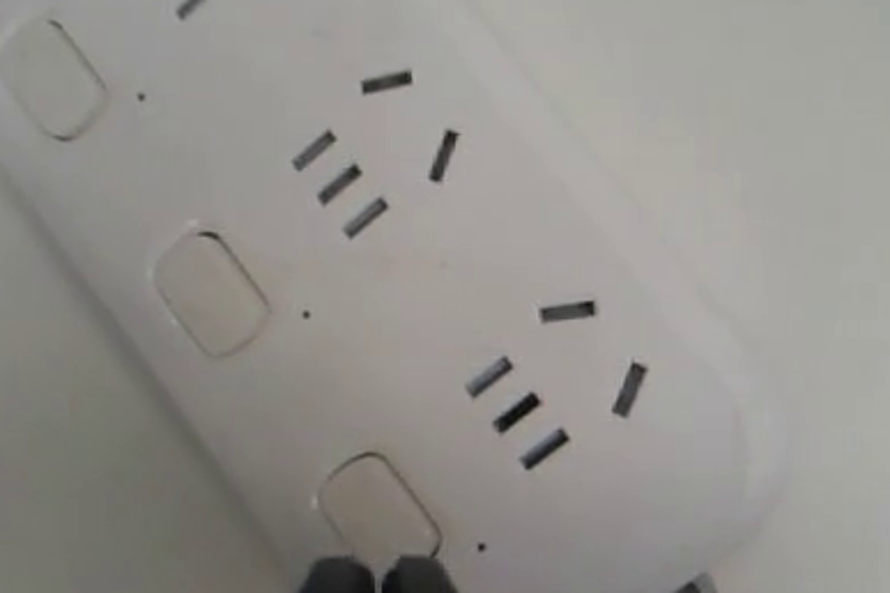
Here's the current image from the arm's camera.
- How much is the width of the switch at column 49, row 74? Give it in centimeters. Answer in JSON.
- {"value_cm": 1.2}
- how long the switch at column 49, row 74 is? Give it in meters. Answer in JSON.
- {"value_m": 0.019}
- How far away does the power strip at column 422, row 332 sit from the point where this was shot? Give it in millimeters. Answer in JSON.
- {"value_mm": 160}
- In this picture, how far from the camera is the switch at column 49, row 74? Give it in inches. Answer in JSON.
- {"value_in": 6.8}
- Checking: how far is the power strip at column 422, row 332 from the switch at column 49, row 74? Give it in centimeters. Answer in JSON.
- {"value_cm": 7.0}
